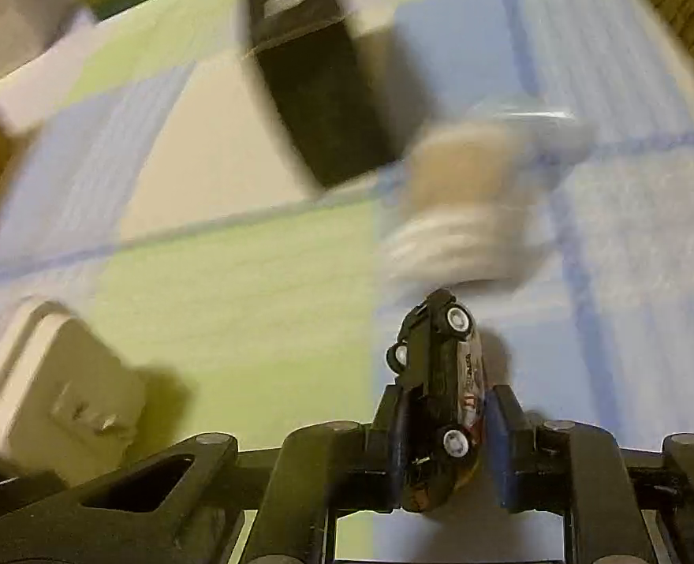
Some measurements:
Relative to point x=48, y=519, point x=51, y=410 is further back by 11 cm.
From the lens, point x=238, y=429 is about 21 cm away.
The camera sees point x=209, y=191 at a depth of 30 cm.
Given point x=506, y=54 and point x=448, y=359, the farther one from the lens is point x=506, y=54.
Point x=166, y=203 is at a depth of 30 cm.
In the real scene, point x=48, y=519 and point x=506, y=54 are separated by 30 cm, point to point.
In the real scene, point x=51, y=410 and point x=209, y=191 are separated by 15 cm, point to point.
